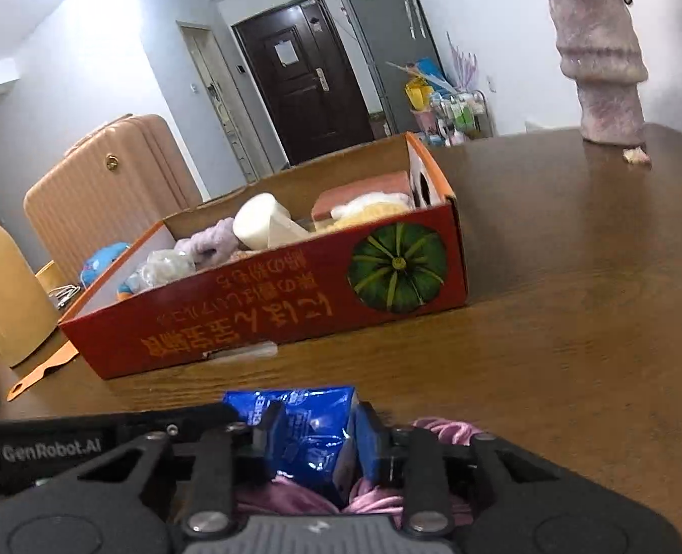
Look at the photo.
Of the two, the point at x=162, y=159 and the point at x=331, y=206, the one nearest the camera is the point at x=331, y=206.
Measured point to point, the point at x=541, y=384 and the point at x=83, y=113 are 344.1cm apart.
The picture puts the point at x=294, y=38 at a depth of 395.6cm.
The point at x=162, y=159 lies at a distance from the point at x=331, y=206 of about 35.6cm.
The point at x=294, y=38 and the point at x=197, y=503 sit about 496.5cm from each other.
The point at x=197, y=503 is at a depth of 5.5cm.
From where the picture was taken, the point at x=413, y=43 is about 247.1cm away.
